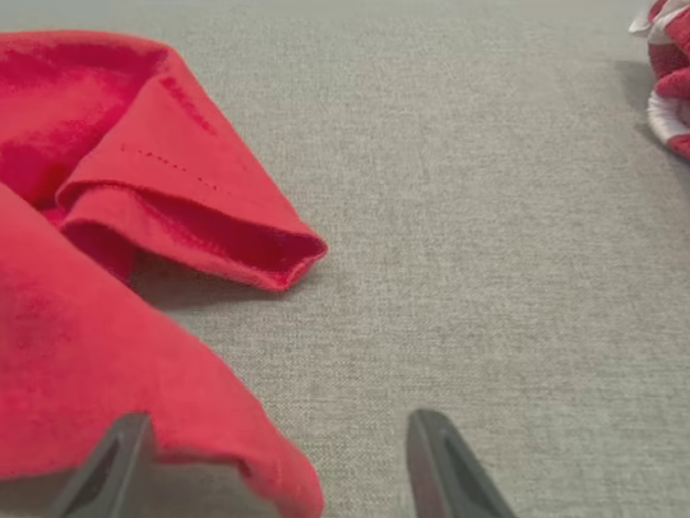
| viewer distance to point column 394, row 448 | 14.4 cm |
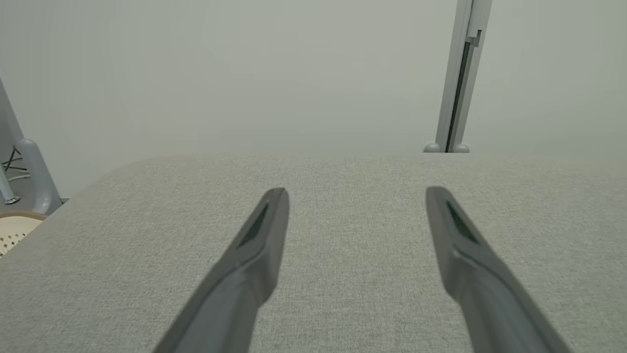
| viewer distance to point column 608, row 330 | 21.3 cm |
